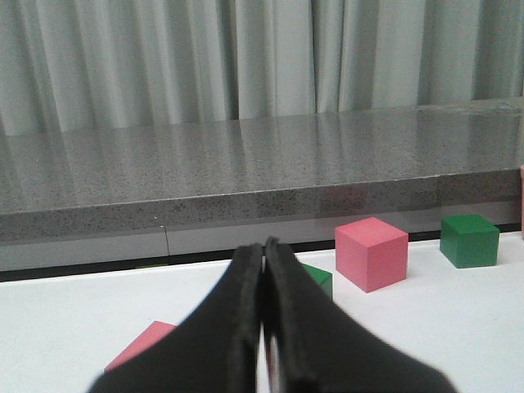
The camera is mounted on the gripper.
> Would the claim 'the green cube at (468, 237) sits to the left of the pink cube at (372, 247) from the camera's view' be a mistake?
yes
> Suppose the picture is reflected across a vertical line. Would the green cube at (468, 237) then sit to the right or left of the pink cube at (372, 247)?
left
